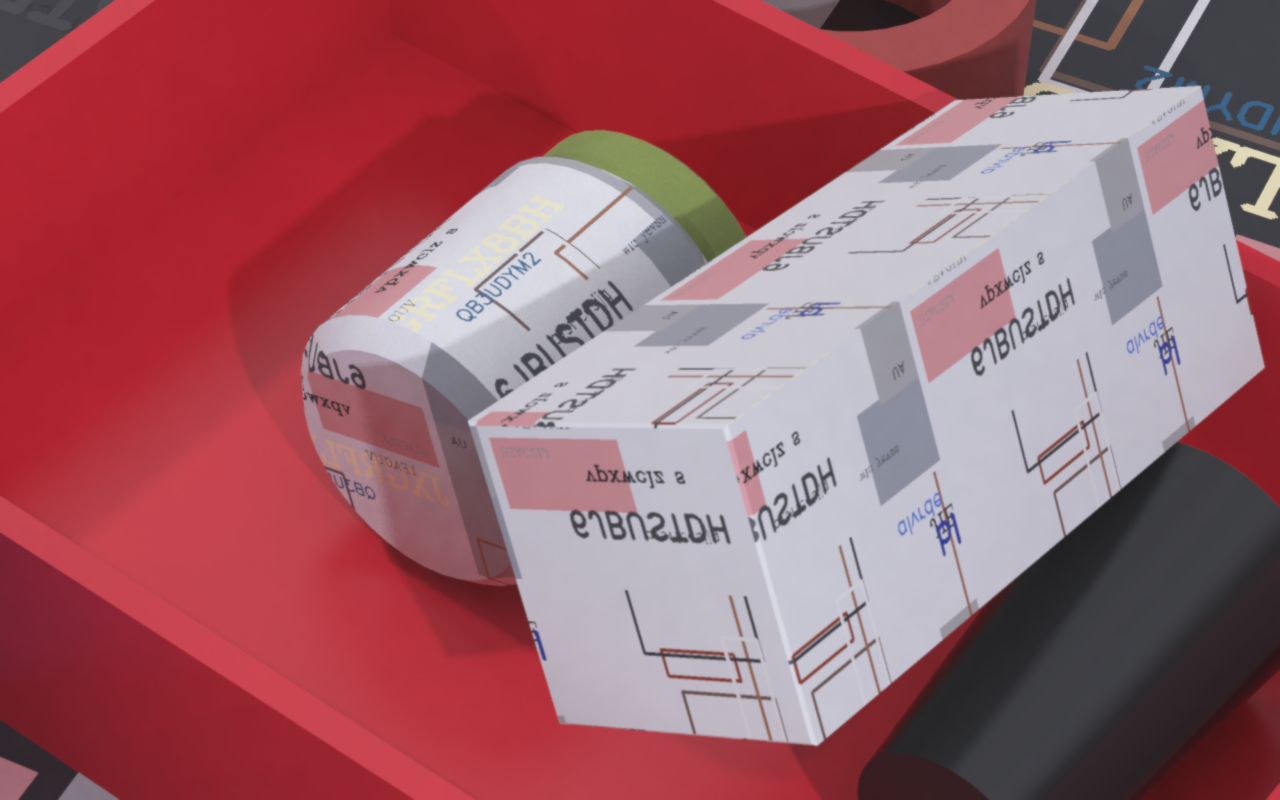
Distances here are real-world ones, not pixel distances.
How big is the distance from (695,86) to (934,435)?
0.23 metres

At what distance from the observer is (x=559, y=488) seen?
0.77m

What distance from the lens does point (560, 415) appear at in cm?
76.5

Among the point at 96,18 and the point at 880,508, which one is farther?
the point at 96,18

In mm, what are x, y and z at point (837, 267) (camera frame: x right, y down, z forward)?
(44, -29, 810)

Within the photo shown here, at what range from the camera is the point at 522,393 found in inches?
30.94

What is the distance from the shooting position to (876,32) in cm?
99.4

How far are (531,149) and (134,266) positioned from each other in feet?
0.39

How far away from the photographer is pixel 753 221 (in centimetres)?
100.3

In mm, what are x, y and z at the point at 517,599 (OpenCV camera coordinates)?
(-31, 50, 909)

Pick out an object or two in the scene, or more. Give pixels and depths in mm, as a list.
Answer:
- jar [493, 331]: 863 mm

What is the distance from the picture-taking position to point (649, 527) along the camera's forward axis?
75.7 centimetres

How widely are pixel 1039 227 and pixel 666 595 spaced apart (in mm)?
127

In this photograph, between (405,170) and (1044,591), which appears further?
(405,170)

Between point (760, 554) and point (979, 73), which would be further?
point (979, 73)

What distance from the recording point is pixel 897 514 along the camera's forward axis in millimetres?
776

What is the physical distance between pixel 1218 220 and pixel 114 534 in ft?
0.94

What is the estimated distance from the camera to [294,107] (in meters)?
1.03
